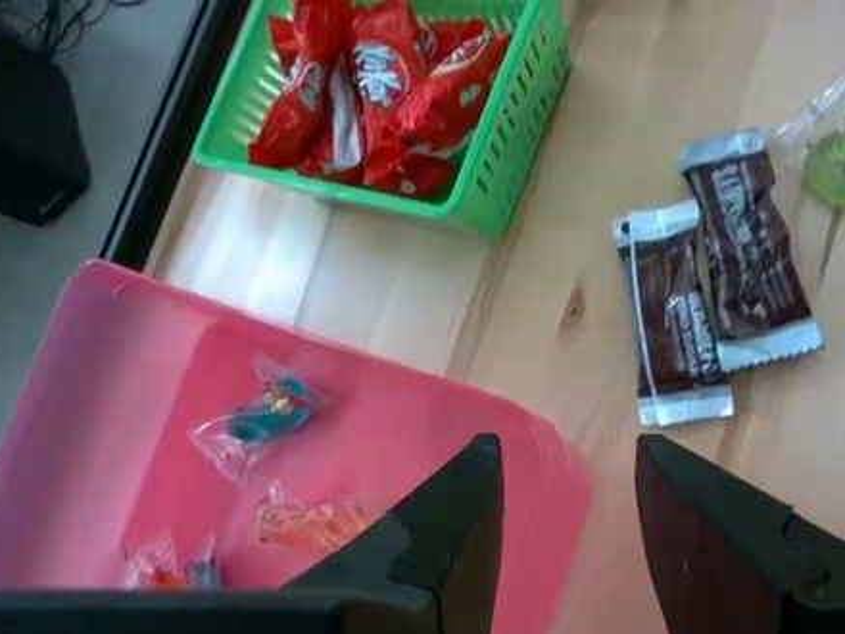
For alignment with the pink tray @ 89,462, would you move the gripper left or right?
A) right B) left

B

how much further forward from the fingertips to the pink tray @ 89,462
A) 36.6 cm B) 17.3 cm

B

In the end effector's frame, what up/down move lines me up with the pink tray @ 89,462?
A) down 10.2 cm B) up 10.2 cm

A

